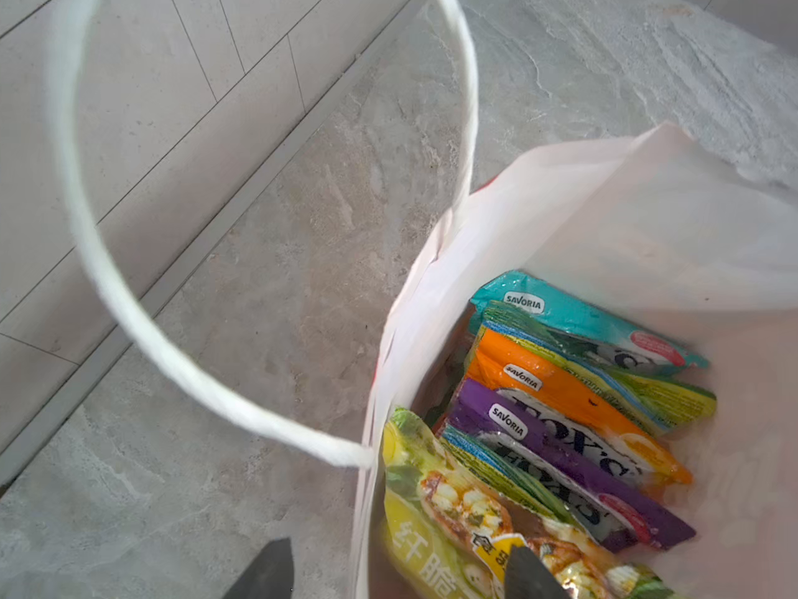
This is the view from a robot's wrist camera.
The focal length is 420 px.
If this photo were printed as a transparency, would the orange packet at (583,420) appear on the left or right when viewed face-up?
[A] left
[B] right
[B] right
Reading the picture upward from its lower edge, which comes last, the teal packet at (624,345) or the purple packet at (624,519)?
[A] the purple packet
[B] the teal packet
[B] the teal packet
